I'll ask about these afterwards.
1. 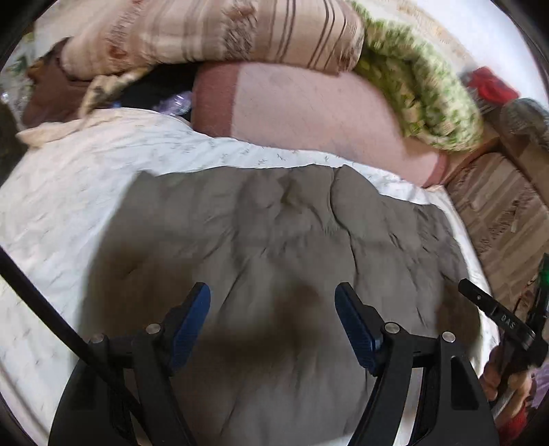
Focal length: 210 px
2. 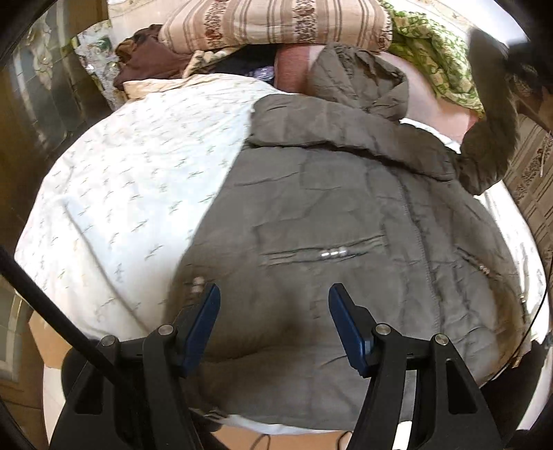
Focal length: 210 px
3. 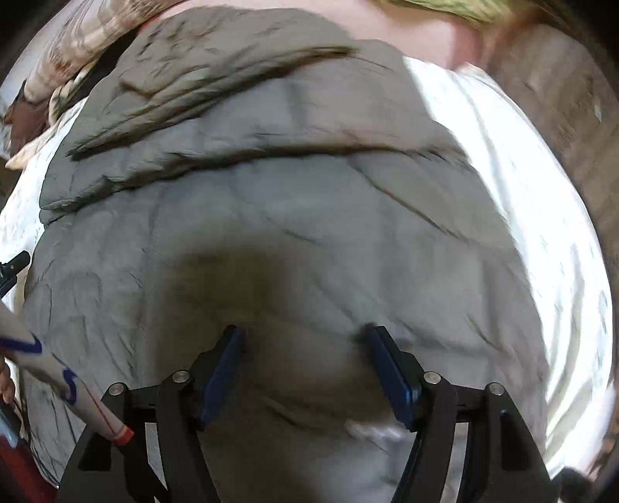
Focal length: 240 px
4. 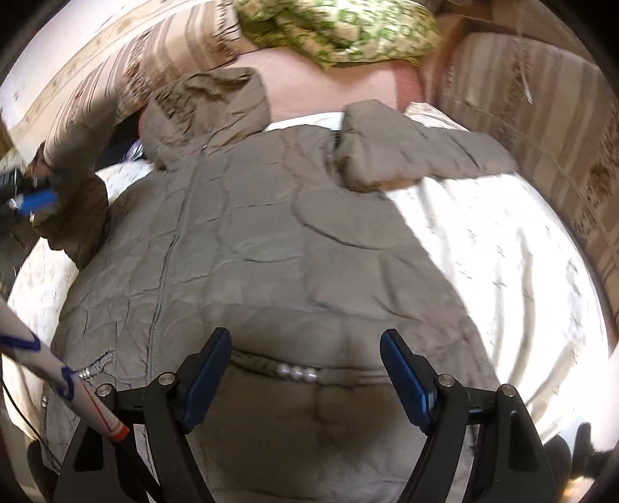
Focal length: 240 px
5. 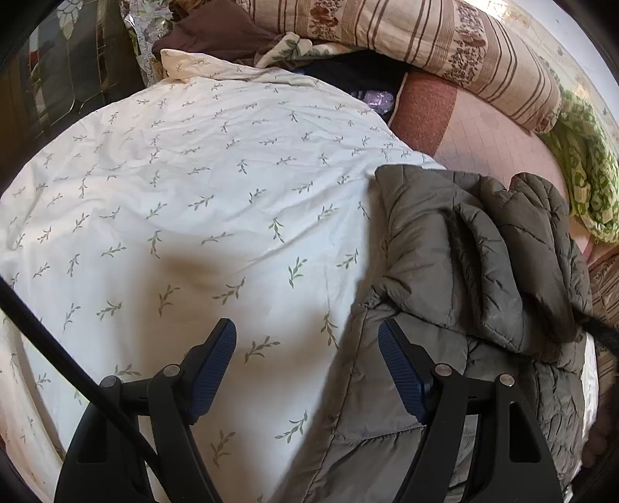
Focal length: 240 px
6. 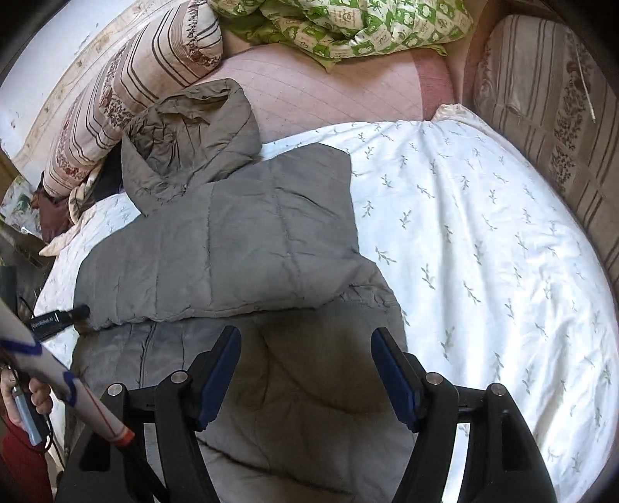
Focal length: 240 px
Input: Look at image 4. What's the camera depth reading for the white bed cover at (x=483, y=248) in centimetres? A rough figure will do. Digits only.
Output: 22
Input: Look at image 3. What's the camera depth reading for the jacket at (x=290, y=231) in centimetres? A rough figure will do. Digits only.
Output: 13
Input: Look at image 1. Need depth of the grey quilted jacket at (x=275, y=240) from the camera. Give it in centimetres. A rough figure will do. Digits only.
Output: 18
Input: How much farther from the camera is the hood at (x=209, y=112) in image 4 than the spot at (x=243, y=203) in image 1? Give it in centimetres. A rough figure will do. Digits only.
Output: 23
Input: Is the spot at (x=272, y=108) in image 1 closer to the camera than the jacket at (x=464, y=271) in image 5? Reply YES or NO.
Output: NO
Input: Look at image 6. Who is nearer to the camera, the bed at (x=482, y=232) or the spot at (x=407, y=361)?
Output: spot at (x=407, y=361)
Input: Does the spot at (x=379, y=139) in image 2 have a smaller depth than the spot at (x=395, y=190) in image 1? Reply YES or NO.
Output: YES
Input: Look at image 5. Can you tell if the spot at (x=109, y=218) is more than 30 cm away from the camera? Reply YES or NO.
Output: NO
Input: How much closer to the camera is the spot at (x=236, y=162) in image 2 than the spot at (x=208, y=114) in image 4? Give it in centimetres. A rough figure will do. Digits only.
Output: 13
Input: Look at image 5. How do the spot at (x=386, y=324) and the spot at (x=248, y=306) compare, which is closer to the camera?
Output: spot at (x=386, y=324)
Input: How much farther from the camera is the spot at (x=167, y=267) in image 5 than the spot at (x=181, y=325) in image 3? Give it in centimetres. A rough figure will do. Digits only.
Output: 5
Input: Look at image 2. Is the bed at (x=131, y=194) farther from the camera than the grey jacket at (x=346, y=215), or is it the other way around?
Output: bed
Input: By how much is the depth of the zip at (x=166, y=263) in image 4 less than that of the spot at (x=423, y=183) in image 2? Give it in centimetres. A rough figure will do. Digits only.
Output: 5
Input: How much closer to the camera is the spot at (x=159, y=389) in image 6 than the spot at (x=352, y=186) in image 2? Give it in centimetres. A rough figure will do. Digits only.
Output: 20
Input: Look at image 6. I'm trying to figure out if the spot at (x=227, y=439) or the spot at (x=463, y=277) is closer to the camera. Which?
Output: spot at (x=227, y=439)
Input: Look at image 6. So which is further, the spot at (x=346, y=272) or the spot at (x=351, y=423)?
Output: spot at (x=346, y=272)
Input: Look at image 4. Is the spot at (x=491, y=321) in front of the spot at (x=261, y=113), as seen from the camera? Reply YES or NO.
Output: YES
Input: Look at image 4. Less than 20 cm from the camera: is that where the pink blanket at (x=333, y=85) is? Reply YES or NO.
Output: NO
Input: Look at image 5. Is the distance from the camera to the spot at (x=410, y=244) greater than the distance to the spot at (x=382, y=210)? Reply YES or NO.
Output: NO
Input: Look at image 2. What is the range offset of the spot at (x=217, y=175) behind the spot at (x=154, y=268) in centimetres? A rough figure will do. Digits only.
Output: 10
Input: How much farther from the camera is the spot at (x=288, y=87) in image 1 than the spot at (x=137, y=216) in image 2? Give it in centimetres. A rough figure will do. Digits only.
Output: 14
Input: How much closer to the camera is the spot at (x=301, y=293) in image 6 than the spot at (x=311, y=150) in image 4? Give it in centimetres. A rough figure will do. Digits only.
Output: 15
